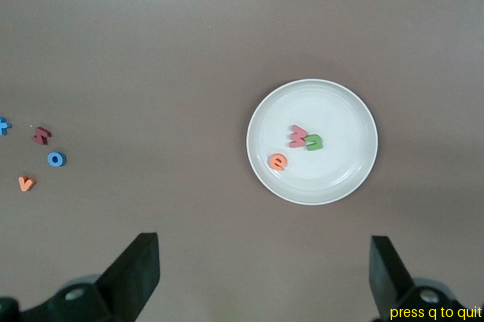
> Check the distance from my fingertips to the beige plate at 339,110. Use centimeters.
approximately 40.1 cm
